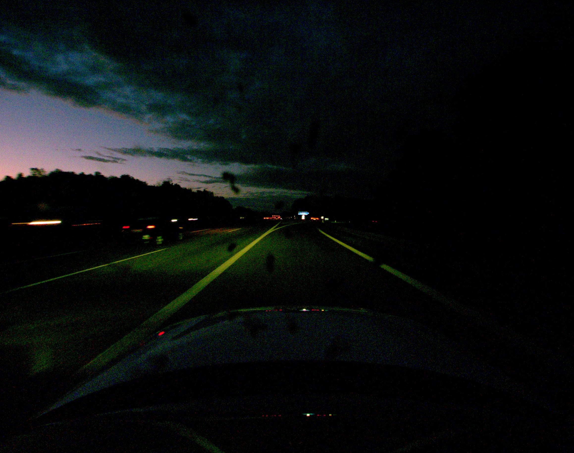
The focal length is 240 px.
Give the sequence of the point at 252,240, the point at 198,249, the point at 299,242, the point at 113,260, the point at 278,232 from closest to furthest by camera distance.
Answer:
1. the point at 113,260
2. the point at 198,249
3. the point at 299,242
4. the point at 252,240
5. the point at 278,232

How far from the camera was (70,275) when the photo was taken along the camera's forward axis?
634 centimetres

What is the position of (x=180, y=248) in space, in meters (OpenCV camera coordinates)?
(-4.93, 1.03, 11.27)

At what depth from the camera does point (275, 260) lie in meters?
7.98

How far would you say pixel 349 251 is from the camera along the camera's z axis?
33.3 feet

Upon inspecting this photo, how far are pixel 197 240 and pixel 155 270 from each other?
8.63m

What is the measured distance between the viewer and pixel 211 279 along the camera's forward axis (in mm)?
5799

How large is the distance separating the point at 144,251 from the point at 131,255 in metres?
1.32

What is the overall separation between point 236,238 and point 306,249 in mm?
6776

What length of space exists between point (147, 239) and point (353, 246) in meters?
9.88

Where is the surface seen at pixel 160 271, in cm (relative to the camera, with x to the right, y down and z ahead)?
(-347, 123, 672)

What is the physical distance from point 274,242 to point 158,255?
588cm

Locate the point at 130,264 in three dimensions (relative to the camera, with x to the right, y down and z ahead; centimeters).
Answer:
(-495, 118, 770)

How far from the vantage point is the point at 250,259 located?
8234mm

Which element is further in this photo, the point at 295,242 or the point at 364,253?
the point at 295,242

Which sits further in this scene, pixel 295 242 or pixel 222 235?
pixel 222 235

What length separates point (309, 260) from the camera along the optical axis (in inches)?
312

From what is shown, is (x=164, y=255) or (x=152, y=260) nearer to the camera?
(x=152, y=260)

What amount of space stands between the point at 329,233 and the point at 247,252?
11.6 m

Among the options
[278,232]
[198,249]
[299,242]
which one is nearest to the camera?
[198,249]

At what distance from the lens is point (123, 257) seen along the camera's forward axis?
29.9ft

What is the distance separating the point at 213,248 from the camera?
442 inches

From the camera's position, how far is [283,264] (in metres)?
7.38
